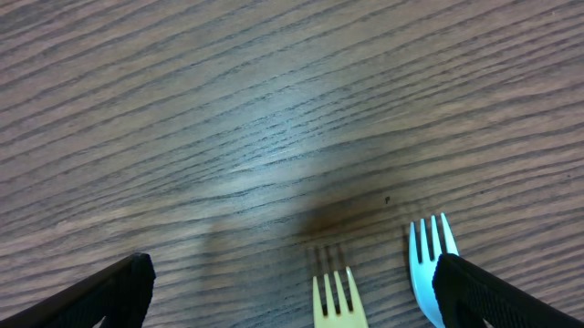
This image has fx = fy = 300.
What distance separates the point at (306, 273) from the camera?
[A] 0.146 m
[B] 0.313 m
A

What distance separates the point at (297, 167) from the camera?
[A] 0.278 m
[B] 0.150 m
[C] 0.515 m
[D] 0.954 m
B

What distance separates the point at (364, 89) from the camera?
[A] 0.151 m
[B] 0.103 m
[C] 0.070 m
A

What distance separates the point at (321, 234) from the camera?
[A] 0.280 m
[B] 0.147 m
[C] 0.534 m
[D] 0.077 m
B

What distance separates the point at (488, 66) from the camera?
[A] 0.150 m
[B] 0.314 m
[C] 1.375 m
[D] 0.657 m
A

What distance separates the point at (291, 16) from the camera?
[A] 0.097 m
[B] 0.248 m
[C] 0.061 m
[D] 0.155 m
D

